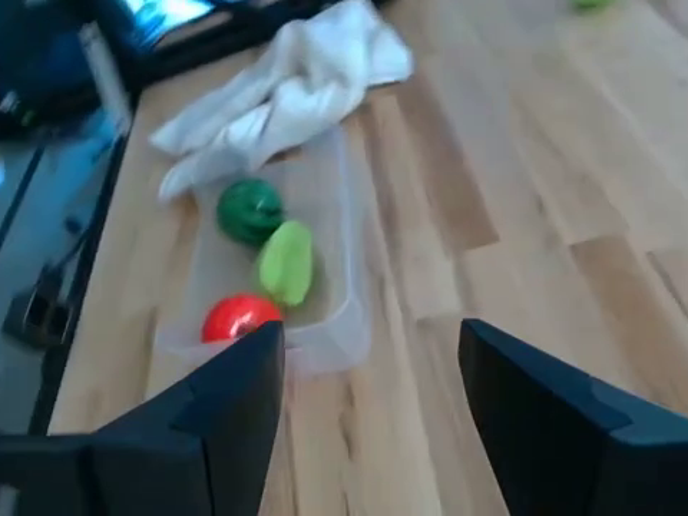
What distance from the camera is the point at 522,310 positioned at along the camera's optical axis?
32.9 cm

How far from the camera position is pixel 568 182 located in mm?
379

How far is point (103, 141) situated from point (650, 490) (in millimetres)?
718

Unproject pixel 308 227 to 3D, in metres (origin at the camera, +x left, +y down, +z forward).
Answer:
(0.033, -0.029, 0.433)

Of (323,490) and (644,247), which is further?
(644,247)

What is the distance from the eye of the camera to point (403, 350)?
0.337 metres

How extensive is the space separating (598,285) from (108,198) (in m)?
0.527

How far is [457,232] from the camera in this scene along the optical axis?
0.382 meters

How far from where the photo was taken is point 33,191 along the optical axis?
0.613 m

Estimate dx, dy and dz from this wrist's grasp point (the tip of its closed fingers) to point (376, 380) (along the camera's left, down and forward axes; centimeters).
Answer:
(-1.5, 6.7, 22.0)

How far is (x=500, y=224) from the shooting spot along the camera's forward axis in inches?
14.76

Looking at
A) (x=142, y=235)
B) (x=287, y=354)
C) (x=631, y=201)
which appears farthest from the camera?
(x=142, y=235)

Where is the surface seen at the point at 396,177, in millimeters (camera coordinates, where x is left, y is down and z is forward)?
(-49, -76, 438)

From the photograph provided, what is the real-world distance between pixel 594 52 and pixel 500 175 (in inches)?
7.06

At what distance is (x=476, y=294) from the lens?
0.346m

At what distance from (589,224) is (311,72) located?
322 mm

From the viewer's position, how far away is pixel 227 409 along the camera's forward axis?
0.065 metres

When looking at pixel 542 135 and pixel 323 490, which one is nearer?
pixel 323 490

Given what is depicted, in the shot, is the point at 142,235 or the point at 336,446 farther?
the point at 142,235

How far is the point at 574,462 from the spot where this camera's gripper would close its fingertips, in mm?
51

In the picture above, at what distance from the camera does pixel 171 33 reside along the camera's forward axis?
73.9 centimetres

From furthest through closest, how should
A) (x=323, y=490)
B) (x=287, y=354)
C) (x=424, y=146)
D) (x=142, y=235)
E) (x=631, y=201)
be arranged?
1. (x=142, y=235)
2. (x=424, y=146)
3. (x=631, y=201)
4. (x=287, y=354)
5. (x=323, y=490)

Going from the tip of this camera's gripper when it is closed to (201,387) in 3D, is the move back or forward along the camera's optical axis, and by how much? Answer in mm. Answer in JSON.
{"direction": "back", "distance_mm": 39}

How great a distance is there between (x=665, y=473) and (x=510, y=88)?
475 mm

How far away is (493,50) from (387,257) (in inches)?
11.04

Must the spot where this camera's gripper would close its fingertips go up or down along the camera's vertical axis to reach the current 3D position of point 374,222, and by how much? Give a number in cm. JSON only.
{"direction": "up", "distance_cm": 5.0}

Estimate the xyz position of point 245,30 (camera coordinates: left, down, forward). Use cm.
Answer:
(14.3, -33.1, 67.3)
